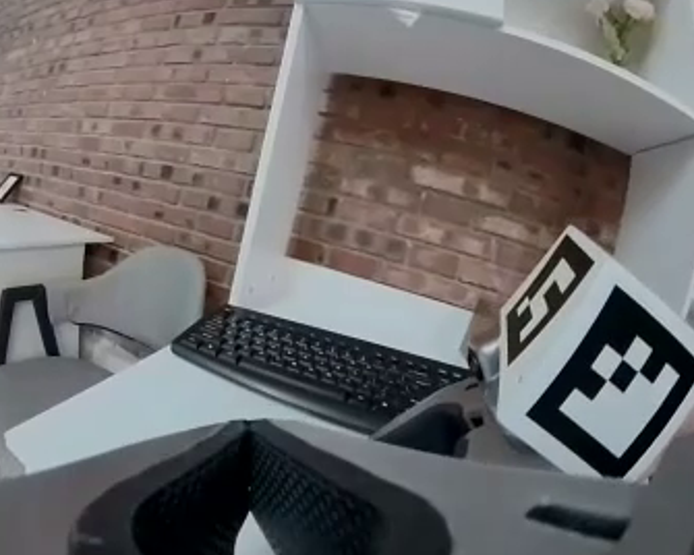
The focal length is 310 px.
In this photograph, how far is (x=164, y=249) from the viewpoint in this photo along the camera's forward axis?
703 millimetres

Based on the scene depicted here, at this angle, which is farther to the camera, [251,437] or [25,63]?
[25,63]

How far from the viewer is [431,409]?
0.207m

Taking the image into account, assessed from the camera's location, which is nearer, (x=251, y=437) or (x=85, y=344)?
(x=251, y=437)

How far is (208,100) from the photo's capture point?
27.96 inches

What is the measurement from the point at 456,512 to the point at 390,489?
0.049 feet

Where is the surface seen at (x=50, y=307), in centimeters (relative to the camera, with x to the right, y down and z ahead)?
(-73.2, 8.6, 55.4)

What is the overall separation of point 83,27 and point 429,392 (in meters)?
1.489

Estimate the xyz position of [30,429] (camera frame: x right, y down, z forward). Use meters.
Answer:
(-0.208, 0.114, 0.131)

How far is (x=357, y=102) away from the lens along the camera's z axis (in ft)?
2.277

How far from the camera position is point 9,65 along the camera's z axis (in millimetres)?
705

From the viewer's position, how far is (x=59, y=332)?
0.626m

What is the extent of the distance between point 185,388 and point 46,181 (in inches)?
46.39

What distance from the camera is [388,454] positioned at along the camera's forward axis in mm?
84

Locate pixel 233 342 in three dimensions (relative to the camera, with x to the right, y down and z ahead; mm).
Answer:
(-127, 77, 337)

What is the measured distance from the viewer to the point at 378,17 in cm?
40.7

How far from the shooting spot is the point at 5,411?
0.341 meters

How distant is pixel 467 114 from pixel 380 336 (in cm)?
52.9

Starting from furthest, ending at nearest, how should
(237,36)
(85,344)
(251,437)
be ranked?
(85,344), (237,36), (251,437)

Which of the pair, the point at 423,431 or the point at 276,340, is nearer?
the point at 423,431

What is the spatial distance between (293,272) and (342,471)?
624mm

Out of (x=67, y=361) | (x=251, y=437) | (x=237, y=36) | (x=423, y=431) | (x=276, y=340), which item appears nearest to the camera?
(x=251, y=437)

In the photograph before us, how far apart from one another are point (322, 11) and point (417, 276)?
0.562 meters
